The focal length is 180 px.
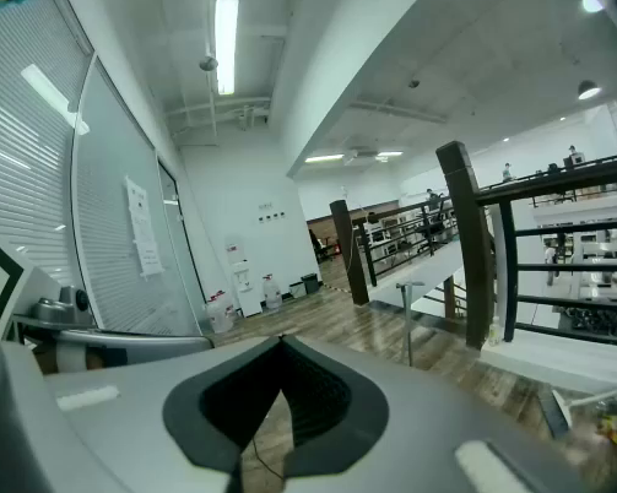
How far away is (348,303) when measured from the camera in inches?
92.56

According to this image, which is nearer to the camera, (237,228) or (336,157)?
(237,228)

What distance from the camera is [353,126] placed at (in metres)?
4.43

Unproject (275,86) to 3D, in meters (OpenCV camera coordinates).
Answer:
(-0.430, -2.447, 2.282)

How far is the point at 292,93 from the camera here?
7.084 ft

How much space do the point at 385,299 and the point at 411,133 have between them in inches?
233.11

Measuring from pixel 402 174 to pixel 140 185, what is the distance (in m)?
7.62

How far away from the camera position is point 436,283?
8.698 ft

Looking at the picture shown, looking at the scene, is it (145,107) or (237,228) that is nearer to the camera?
(145,107)

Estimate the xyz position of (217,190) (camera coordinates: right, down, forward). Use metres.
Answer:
(-1.487, -0.939, 2.775)

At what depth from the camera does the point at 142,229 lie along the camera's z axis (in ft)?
3.16

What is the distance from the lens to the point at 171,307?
1.13 metres

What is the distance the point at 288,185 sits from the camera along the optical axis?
10.695 feet

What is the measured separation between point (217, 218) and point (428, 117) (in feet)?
20.26

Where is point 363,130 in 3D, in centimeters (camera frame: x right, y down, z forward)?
(163.1, -326.0, 475.3)

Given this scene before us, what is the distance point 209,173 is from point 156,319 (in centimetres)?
263.3

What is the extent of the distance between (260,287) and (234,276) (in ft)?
1.67

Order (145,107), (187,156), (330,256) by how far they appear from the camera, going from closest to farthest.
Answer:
(145,107) → (187,156) → (330,256)

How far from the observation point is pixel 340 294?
273.5 centimetres

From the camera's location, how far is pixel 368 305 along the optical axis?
2108 mm

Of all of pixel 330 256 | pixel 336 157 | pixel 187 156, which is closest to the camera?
pixel 187 156

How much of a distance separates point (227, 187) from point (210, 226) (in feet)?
2.39

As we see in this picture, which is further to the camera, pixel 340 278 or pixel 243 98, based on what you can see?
pixel 340 278
